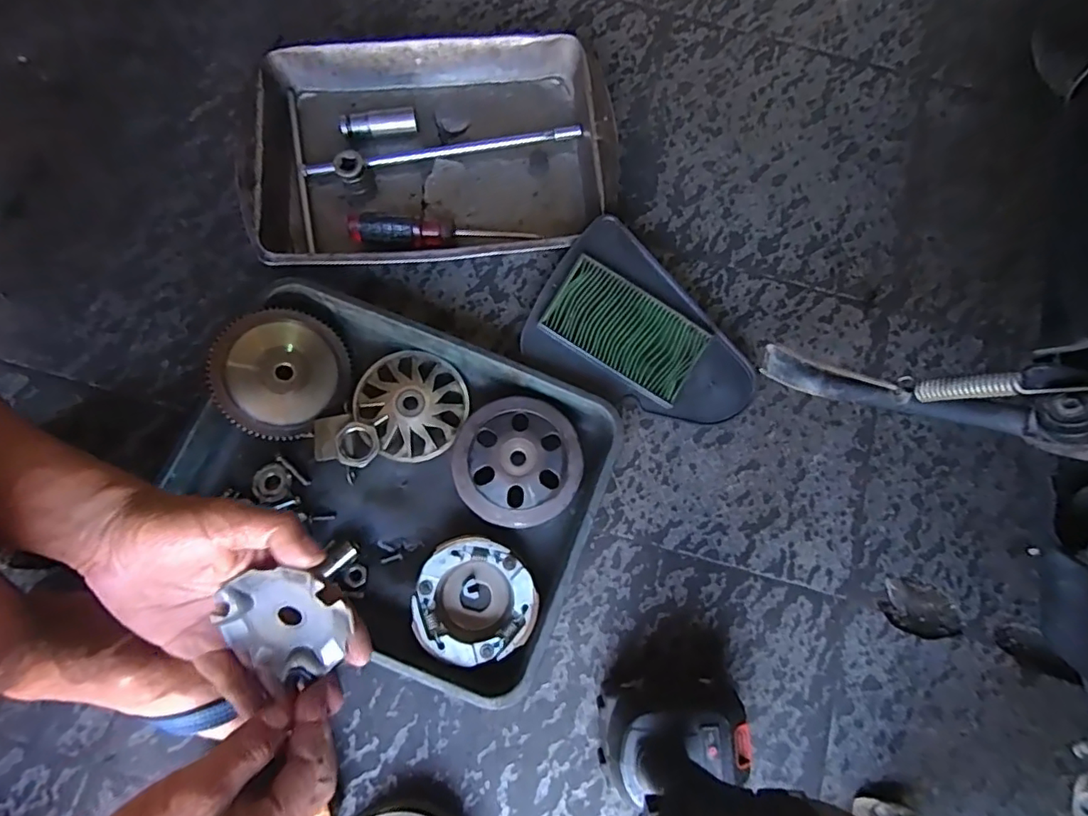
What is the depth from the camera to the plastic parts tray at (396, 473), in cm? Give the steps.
Edges: (194, 422), (572, 568)
Physical span across the view ≈ 36.6 cm
Span in the image = √((572 − 194)² + (568 − 422)²) = 405 px
Focal length ≈ 560 px
Depth = focal length × physical span ÷ span in the image = 560 × 36.6 ÷ 405 = 50.6 cm
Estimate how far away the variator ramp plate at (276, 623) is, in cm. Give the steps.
Edges: (214, 623), (355, 623)
Physical span across the view ≈ 8.5 cm
Span in the image = 355 − 214 = 141 px
Depth = focal length × physical span ÷ span in the image = 560 × 8.5 ÷ 141 = 33.8 cm
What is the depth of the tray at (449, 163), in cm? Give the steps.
Edges: (235, 173), (618, 153)
Physical span across the view ≈ 39.4 cm
Span in the image = √((618 − 235)² + (173 − 153)²) = 384 px
Depth = focal length × physical span ÷ span in the image = 560 × 39.4 ÷ 384 = 57.5 cm
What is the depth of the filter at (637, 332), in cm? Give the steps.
Edges: (569, 248), (736, 415)
Physical span across the view ≈ 22.7 cm
Span in the image = √((736 − 569)² + (415 − 248)²) = 236 px
Depth = focal length × physical span ÷ span in the image = 560 × 22.7 ÷ 236 = 53.9 cm
